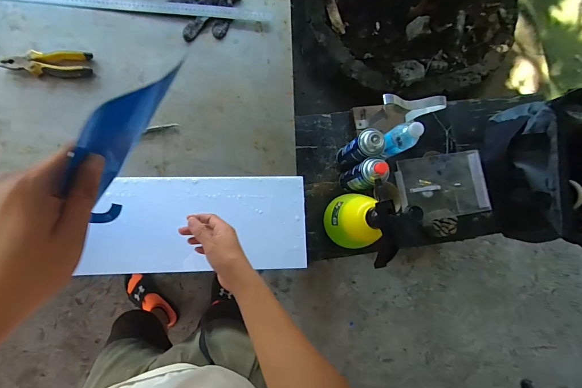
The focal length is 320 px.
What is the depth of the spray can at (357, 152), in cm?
82.6
